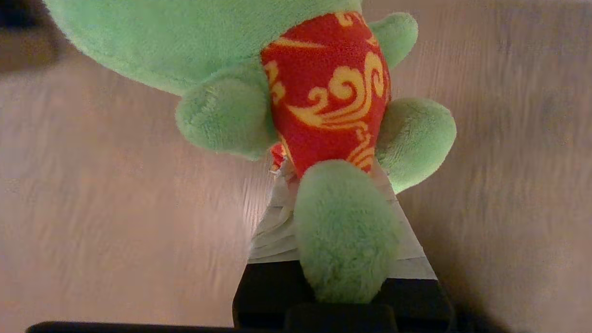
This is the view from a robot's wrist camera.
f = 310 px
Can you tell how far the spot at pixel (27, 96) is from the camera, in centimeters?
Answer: About 43.0 centimeters.
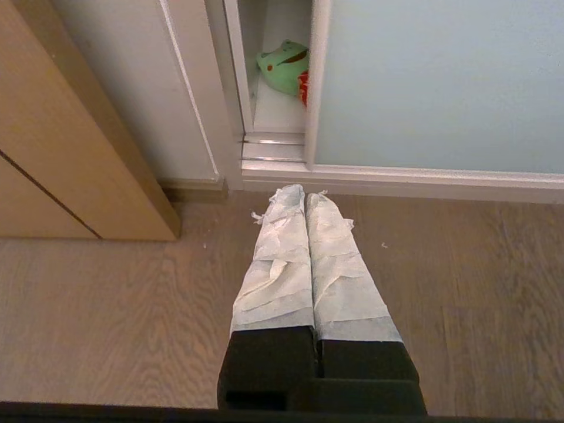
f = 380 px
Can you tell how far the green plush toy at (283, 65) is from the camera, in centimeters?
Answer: About 76.2 centimeters.
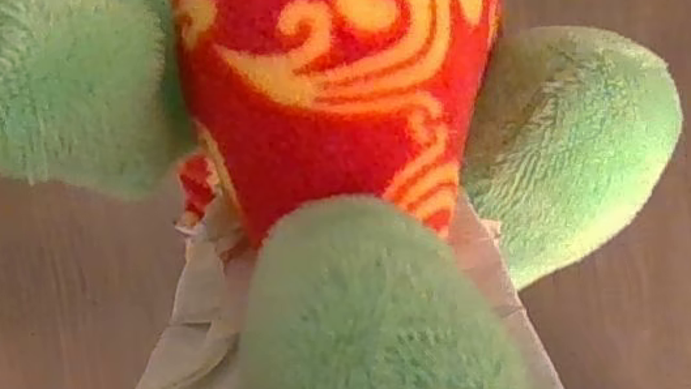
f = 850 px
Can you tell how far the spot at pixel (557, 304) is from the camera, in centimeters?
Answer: About 102.7 centimeters.
